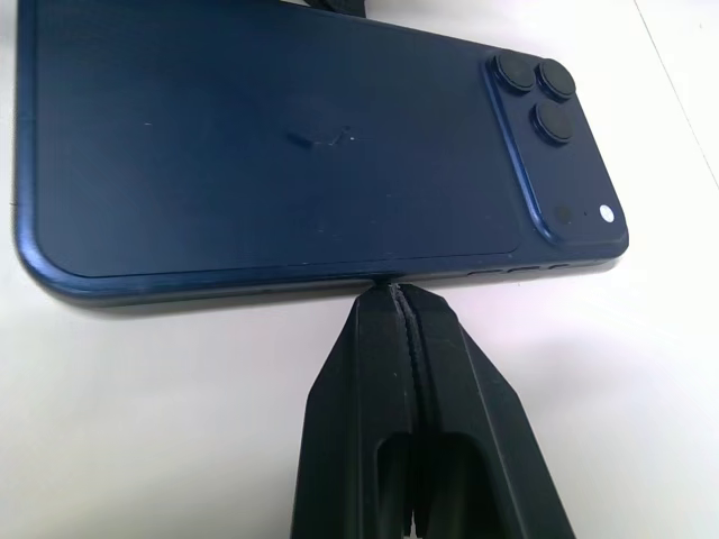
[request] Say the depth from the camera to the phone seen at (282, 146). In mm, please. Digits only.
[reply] 97
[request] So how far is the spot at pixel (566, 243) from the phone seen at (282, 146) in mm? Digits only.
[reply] 83
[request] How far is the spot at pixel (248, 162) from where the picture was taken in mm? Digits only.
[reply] 92
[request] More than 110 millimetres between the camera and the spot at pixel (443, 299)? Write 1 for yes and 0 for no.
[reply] 0
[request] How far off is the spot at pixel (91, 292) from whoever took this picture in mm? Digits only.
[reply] 75
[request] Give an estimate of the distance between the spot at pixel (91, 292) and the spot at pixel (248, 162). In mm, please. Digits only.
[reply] 39
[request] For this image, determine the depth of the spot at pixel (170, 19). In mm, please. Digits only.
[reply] 97
